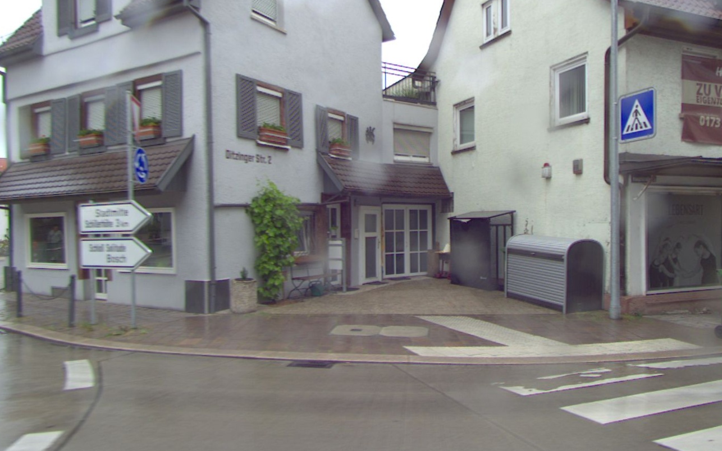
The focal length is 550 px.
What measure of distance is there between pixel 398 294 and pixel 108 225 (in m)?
6.34

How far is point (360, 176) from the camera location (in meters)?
14.2

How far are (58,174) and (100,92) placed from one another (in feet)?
6.36

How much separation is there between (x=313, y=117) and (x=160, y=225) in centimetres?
438

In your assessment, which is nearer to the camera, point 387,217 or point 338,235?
point 338,235

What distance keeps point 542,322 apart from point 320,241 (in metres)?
5.85

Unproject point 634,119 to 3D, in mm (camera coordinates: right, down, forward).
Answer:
(4714, -1755, 9374)

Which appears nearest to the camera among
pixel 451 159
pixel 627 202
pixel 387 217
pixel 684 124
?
pixel 627 202

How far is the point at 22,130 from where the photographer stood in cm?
1372

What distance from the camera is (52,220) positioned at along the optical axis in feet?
43.7

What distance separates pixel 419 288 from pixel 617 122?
602cm

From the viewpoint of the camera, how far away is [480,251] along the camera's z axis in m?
13.3

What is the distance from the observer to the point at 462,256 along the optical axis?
46.0 ft

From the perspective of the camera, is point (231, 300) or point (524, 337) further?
point (231, 300)

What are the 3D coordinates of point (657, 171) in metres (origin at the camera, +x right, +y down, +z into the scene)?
(5.75, -1.01, 10.49)

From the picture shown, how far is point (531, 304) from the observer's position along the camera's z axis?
11056 millimetres

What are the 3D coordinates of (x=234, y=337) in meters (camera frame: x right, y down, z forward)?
(-2.36, 2.01, 10.38)

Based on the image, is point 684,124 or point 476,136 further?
point 476,136

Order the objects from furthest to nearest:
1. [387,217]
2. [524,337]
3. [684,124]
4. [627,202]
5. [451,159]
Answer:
[387,217] → [451,159] → [684,124] → [627,202] → [524,337]

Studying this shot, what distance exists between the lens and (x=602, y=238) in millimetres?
10735

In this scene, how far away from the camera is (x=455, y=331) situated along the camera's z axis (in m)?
8.62

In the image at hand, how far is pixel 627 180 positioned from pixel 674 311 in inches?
112

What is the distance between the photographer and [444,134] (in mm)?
16446
